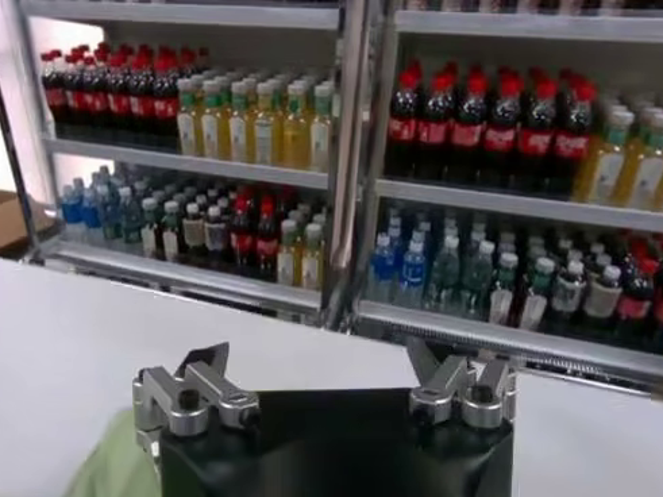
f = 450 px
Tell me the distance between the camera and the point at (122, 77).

114.2 centimeters

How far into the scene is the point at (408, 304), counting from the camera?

116.7 centimeters

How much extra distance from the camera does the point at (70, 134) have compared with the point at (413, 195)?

19.6 centimeters

